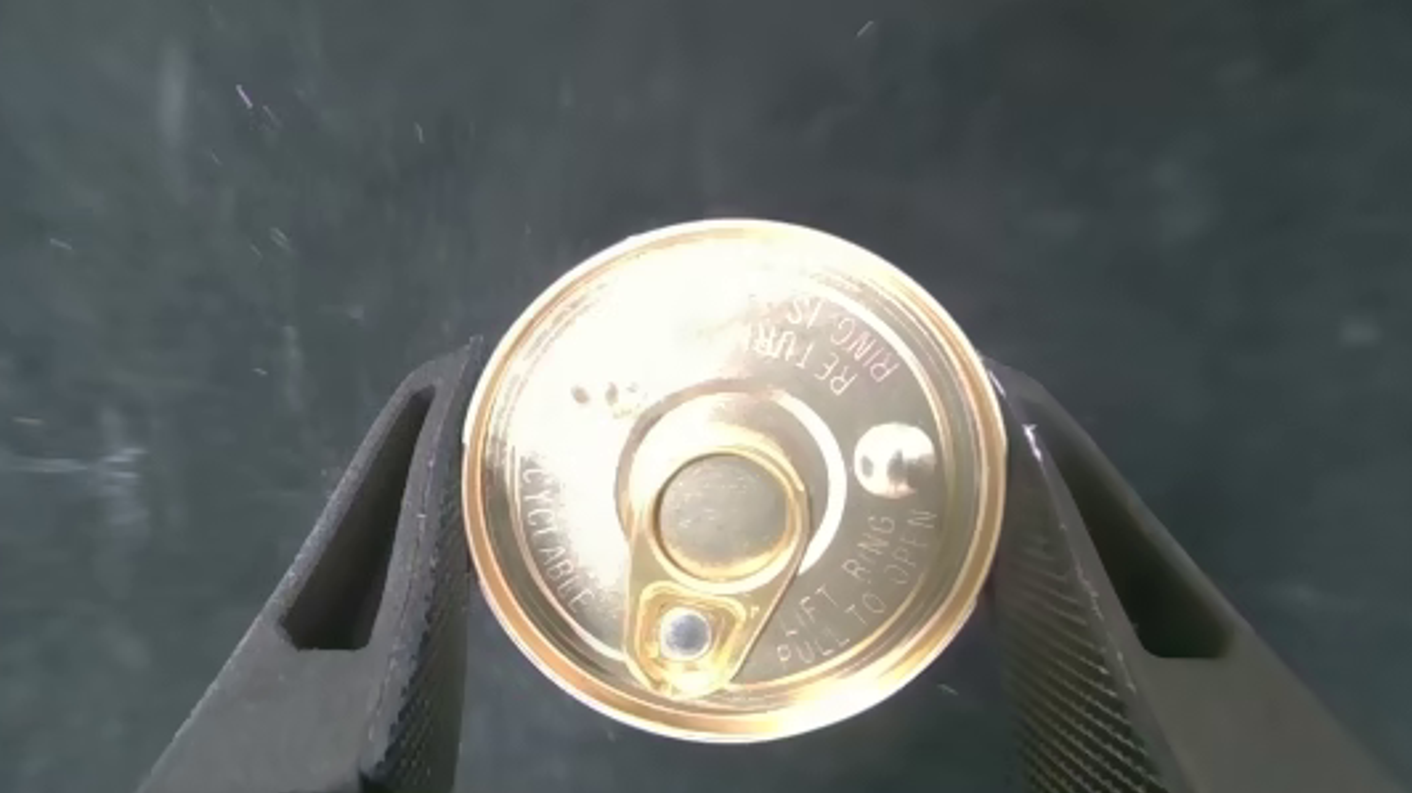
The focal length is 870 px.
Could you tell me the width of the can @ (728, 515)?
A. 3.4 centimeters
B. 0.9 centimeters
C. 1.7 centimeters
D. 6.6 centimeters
D

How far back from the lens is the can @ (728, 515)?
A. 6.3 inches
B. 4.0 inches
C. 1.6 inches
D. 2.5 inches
B

